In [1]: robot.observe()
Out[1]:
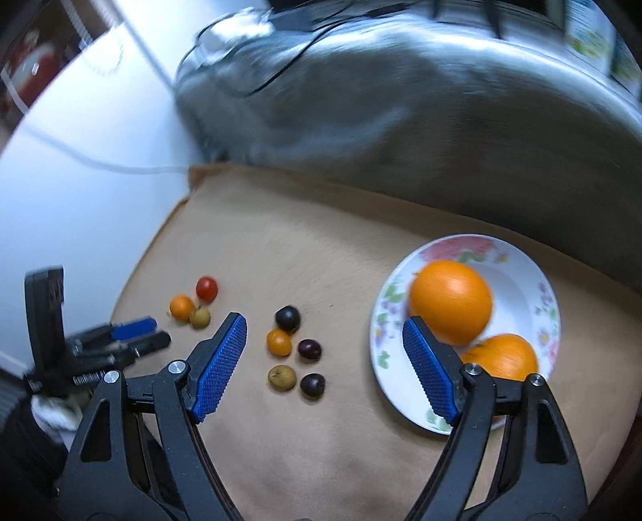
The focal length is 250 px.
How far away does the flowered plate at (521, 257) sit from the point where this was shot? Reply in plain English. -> Judging by eye, the flowered plate at (521, 257) is 17.9 cm from the camera.
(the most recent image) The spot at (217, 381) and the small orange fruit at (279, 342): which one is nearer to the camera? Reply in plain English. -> Of the spot at (217, 381) and the small orange fruit at (279, 342), the lower depth value goes to the spot at (217, 381).
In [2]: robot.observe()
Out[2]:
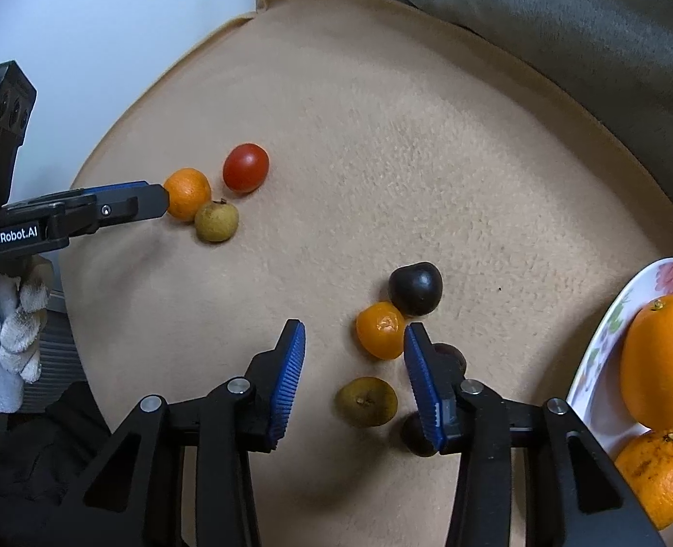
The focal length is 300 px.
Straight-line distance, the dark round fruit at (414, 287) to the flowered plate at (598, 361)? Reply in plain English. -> The straight-line distance between the dark round fruit at (414, 287) and the flowered plate at (598, 361) is 10.6 cm.
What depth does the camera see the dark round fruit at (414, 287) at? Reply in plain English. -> Relative to the camera, the dark round fruit at (414, 287) sits at a depth of 13.5 cm.
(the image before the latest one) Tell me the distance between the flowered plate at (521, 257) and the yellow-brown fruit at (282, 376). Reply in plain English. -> Measured point to point, the flowered plate at (521, 257) and the yellow-brown fruit at (282, 376) are 25.5 cm apart.
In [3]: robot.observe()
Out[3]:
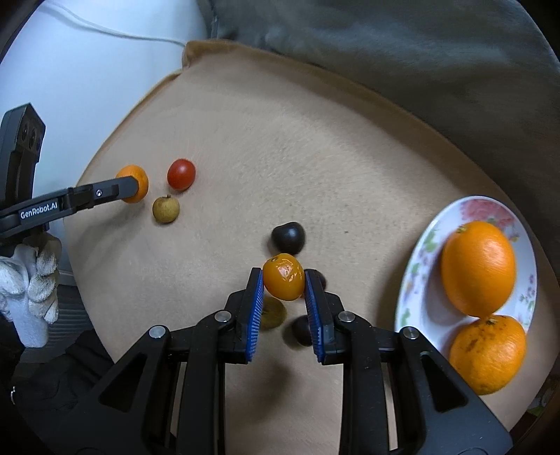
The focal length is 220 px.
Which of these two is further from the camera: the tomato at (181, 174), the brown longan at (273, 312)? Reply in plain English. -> Of the two, the tomato at (181, 174) and the brown longan at (273, 312), the farther is the tomato.
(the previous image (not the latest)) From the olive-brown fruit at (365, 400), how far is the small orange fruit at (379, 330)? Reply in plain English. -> The 3D distance between the olive-brown fruit at (365, 400) and the small orange fruit at (379, 330) comes to 3.4 cm.
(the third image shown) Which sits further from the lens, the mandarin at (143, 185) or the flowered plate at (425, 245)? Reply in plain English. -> Of the flowered plate at (425, 245) and the mandarin at (143, 185), the camera is farther from the mandarin.
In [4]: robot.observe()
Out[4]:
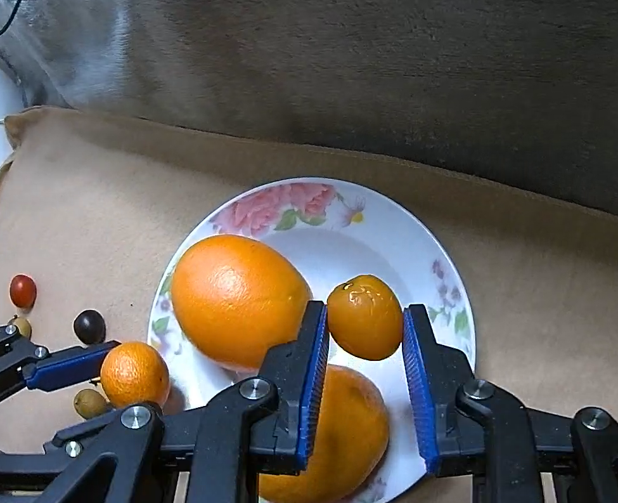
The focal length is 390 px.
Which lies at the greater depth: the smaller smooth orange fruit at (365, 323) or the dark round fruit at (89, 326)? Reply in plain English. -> Comparing the dark round fruit at (89, 326) and the smaller smooth orange fruit at (365, 323), the more distant object is the dark round fruit.
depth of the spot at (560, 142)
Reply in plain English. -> The camera sees the spot at (560, 142) at a depth of 13.3 cm.
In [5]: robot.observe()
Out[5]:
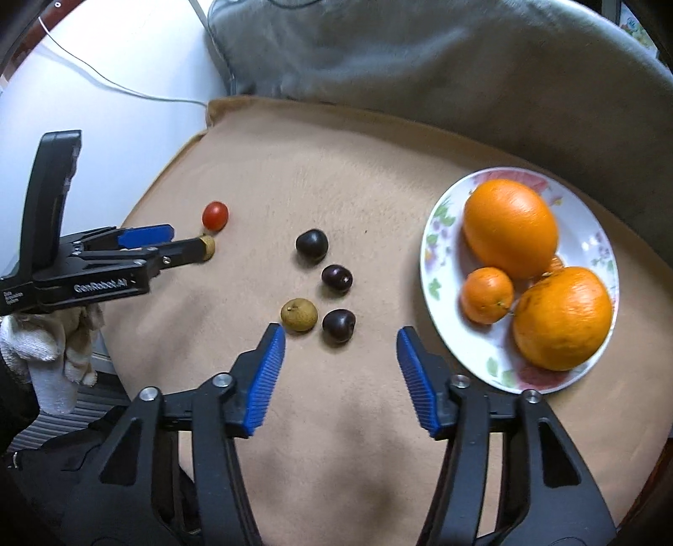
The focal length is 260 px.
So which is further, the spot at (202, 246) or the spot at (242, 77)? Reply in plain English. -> Between the spot at (242, 77) and the spot at (202, 246), the one that lies farther from the camera is the spot at (242, 77).
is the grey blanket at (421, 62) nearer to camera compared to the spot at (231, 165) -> Yes
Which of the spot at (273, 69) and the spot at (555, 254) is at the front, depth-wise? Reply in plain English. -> The nearer to the camera, of the spot at (273, 69) and the spot at (555, 254), is the spot at (555, 254).
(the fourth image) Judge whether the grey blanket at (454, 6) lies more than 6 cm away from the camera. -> Yes
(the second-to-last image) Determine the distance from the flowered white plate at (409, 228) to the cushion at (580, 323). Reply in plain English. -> The cushion at (580, 323) lies at a distance from the flowered white plate at (409, 228) of about 10.3 cm.
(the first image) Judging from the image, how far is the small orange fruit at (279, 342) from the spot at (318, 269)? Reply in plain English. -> The distance of the small orange fruit at (279, 342) from the spot at (318, 269) is about 9.2 cm.
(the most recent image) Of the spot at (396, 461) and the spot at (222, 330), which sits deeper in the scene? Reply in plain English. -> Of the spot at (396, 461) and the spot at (222, 330), the one farther from the camera is the spot at (222, 330).
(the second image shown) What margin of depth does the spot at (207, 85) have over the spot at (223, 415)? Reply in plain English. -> The spot at (207, 85) sits deeper in the scene than the spot at (223, 415), by 16.3 cm.
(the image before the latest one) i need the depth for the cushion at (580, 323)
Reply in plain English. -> From the lens, the cushion at (580, 323) is about 16.0 cm away.
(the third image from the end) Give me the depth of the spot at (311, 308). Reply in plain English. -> The camera's distance to the spot at (311, 308) comes out to 9.2 cm.
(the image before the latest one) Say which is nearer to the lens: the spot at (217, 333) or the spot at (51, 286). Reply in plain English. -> Of the spot at (217, 333) and the spot at (51, 286), the shallower in depth is the spot at (217, 333).
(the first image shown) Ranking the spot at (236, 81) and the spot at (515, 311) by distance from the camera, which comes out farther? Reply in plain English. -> Between the spot at (236, 81) and the spot at (515, 311), the object deeper in the scene is the spot at (236, 81).
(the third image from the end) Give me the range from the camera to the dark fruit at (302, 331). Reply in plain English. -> From where the picture was taken, the dark fruit at (302, 331) is about 14.0 cm away.
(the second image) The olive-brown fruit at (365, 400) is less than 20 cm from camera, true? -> Yes
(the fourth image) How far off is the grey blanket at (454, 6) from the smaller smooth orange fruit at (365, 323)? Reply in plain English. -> Going straight from the smaller smooth orange fruit at (365, 323) to the grey blanket at (454, 6) covers 10.2 cm.
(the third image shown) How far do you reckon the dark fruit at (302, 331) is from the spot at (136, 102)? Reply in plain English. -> A string stretched from the dark fruit at (302, 331) to the spot at (136, 102) would measure 40.7 cm.
